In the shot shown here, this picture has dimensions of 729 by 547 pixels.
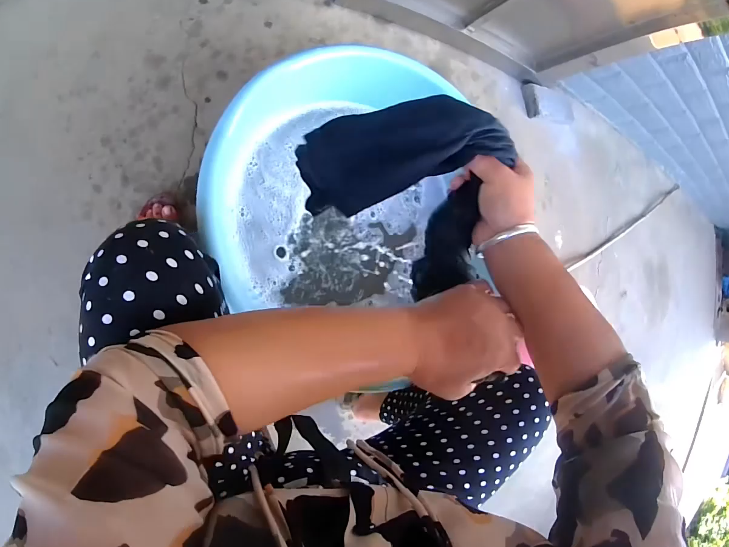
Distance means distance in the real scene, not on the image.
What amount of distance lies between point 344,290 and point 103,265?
0.501 meters

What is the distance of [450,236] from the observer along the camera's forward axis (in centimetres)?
34.1

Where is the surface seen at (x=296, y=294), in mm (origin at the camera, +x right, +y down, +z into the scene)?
(-117, 37, 640)

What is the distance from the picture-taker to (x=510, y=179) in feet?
0.950

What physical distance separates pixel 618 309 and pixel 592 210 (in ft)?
1.464

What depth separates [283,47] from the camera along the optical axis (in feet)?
2.211

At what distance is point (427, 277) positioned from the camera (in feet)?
1.160

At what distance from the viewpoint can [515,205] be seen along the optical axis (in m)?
0.288

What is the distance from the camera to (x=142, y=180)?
21.84 inches

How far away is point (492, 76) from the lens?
0.941 m

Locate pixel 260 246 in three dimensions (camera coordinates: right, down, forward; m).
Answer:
(-0.173, -0.046, 0.610)

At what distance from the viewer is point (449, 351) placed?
0.261 metres

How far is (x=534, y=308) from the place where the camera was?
11.31 inches

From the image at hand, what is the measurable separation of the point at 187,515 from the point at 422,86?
0.665m

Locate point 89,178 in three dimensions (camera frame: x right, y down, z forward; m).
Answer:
(-0.467, -0.174, 0.502)
